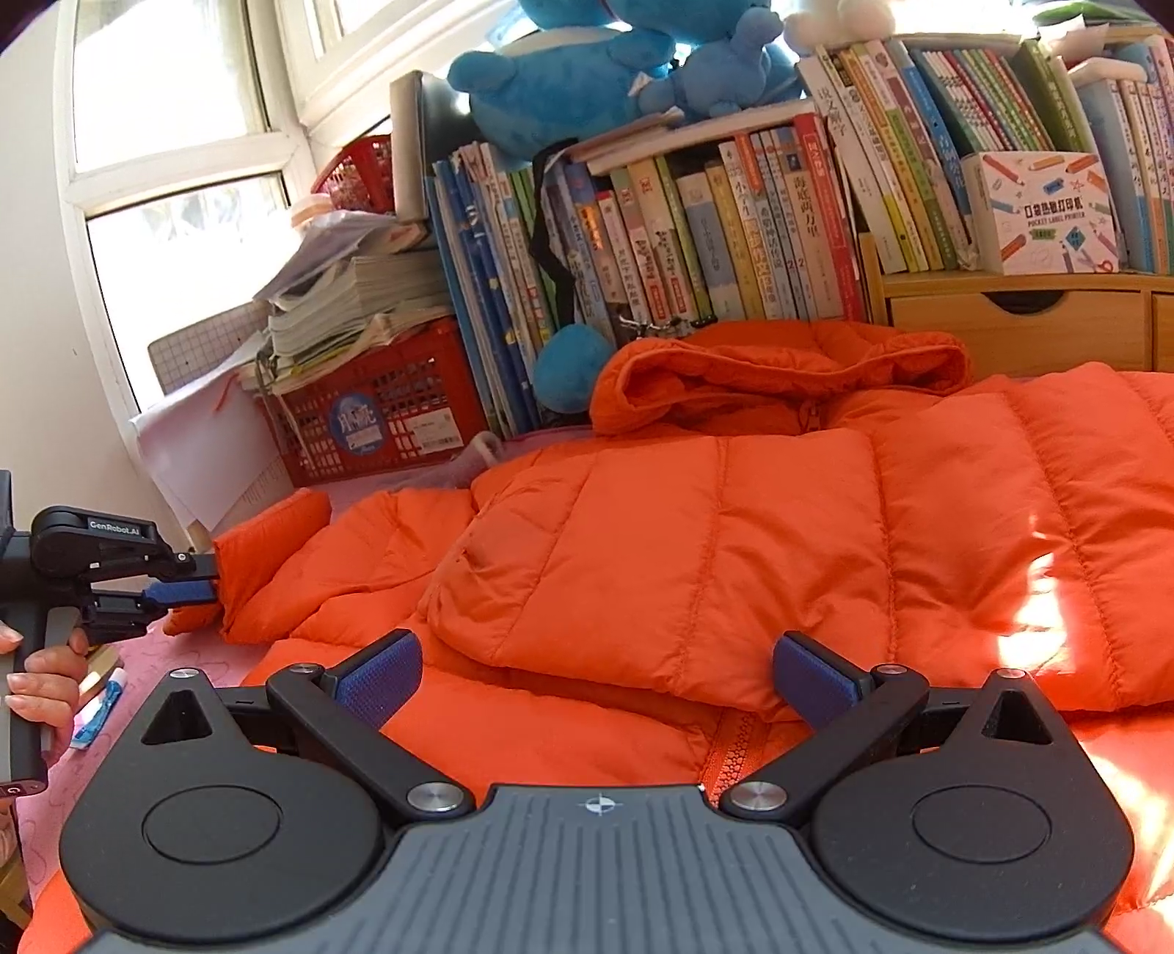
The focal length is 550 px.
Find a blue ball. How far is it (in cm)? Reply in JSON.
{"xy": [572, 359], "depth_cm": 44.4}
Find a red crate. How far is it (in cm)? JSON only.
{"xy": [401, 405], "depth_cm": 55.5}
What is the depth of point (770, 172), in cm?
37.1
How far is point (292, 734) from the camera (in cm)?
7.3
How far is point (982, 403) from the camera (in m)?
0.178
